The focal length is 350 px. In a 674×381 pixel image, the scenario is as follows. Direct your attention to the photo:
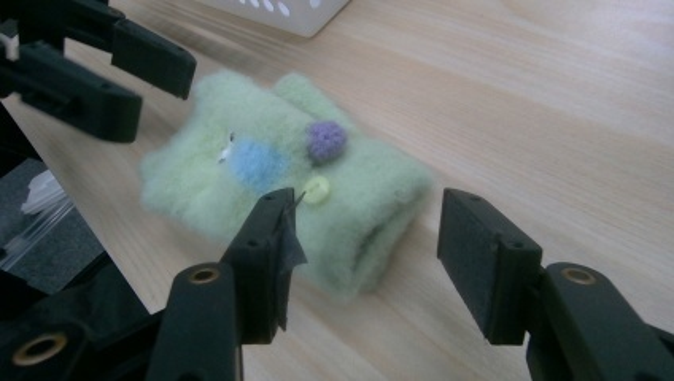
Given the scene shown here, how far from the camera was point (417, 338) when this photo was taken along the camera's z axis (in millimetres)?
129

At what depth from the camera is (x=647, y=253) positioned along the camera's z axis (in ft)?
0.403

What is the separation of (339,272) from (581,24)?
7.06 inches

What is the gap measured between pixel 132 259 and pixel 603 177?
226 mm

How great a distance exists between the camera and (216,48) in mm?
257

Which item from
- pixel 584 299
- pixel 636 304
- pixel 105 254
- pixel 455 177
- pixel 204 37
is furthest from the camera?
pixel 105 254

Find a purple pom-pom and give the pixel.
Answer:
[325, 142]

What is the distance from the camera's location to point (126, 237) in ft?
0.630

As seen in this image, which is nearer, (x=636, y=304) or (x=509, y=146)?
(x=636, y=304)

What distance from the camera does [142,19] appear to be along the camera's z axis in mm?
310

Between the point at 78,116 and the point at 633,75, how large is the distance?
0.783ft

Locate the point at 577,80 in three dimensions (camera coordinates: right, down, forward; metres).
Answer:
(0.115, -0.053, 0.163)

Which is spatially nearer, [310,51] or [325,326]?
[325,326]

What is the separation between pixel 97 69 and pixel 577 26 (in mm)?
345

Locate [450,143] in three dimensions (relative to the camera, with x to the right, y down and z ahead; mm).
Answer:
(55, -22, 165)

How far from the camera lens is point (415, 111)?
0.590ft

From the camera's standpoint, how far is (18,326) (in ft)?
1.015

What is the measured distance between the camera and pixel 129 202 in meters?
0.204

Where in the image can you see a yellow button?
(315, 189)
